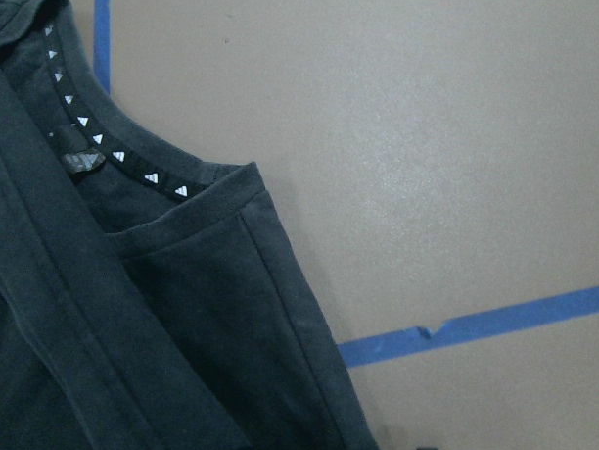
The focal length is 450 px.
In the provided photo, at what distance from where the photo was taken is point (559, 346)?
0.566 ft

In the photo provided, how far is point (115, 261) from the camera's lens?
19.3 cm

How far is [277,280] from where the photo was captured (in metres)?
0.185

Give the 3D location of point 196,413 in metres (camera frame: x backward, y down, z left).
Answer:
(-0.168, 0.070, 0.038)

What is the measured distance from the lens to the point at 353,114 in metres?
0.230

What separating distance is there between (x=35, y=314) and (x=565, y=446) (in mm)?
202

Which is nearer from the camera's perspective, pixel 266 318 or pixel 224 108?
pixel 266 318

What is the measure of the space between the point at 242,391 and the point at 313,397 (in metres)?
0.029

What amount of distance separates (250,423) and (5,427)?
0.095 metres

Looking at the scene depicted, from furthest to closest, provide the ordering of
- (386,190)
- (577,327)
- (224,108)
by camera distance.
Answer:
(224,108), (386,190), (577,327)

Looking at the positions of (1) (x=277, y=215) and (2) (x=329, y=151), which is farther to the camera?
(2) (x=329, y=151)

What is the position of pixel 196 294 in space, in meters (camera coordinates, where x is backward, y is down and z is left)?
(-0.192, 0.030, 0.044)

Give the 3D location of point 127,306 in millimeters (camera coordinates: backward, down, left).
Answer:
(-182, 33, 69)

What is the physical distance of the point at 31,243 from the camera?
0.610 feet

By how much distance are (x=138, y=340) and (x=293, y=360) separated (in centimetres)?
6.1

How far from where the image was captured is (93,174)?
8.84 inches

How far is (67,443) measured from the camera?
170 mm

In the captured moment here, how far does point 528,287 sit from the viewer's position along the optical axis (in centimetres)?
18.3

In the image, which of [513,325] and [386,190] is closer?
[513,325]

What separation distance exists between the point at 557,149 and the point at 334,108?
0.353ft

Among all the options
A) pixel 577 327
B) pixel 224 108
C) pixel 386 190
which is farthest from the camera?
pixel 224 108

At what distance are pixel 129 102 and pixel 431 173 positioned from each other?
0.164 m

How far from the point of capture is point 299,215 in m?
0.206
